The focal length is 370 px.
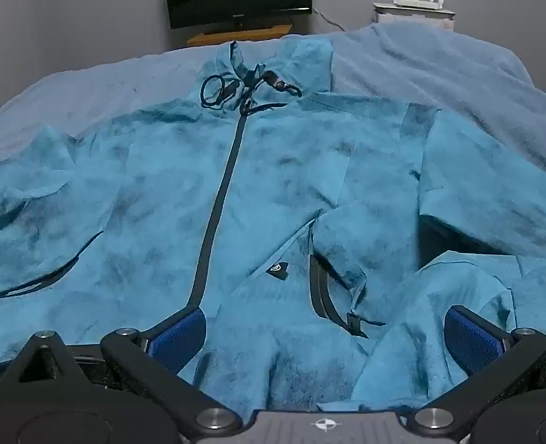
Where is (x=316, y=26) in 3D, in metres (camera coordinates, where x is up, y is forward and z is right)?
(1.205, 2.073, 0.240)

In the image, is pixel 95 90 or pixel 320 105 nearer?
pixel 320 105

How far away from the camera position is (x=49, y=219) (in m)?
0.41

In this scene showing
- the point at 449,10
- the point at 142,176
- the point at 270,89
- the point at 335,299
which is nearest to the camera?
the point at 335,299

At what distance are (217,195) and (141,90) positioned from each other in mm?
518

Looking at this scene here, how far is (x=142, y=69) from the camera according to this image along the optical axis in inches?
37.73

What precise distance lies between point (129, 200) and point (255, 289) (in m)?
0.21

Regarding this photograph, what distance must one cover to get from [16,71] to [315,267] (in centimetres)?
282.2

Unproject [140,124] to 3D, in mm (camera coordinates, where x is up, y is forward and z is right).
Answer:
(169, 613, -235)

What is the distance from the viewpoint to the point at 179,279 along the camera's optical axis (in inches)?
13.64

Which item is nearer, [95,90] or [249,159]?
[249,159]

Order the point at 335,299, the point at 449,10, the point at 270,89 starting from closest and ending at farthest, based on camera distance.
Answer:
the point at 335,299
the point at 270,89
the point at 449,10

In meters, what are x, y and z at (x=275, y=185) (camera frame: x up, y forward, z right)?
(0.043, 0.445, 0.002)

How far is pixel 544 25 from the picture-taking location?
1.71 metres

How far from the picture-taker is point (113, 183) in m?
0.46

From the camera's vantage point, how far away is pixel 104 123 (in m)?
0.62

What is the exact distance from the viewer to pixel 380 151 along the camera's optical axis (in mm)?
476

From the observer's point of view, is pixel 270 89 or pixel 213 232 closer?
pixel 213 232

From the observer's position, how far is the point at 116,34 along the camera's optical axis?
2.20 m

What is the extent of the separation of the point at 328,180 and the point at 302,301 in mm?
175

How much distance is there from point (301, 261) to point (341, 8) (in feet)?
7.02

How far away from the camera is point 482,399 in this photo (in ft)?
0.19

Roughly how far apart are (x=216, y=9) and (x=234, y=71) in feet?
5.07
